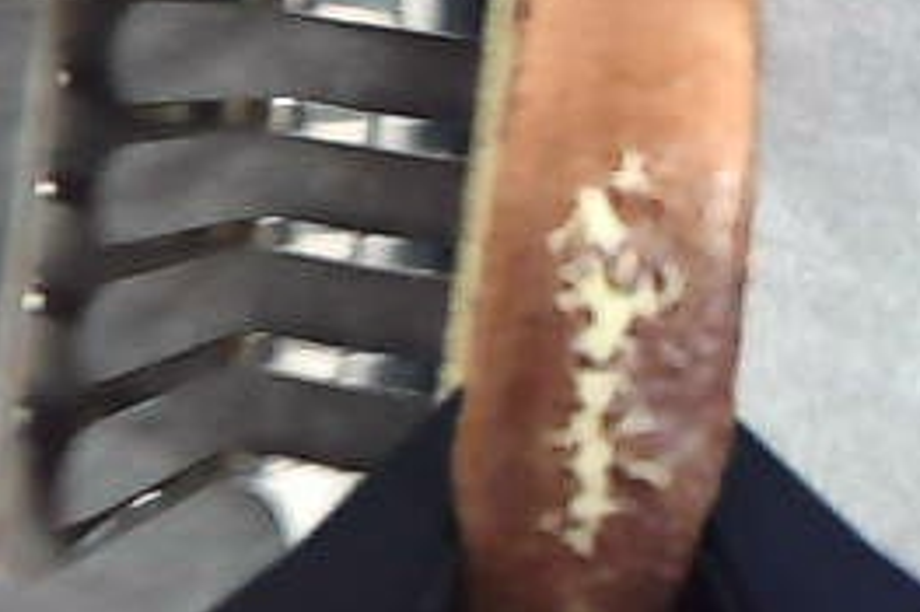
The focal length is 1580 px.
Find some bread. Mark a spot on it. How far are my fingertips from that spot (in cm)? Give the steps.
Where the fingertips would meet: pixel (578, 409), depth: about 13.3 cm
Bread: pixel (610, 183), depth: about 9.2 cm
Ahead = object depth - fingertip depth = 9.2 - 13.3 = -4.1 cm
Right of the fingertips: about 0.2 cm
Down from the fingertips: about -2.1 cm
Straight-line distance = sqrt(ahead^2 + right^2 + down^2) = sqrt((-4.1)^2 + 0.2^2 + (-2.1)^2) = 4.6 cm
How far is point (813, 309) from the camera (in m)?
0.251
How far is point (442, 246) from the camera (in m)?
0.254
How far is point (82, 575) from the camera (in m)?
0.264
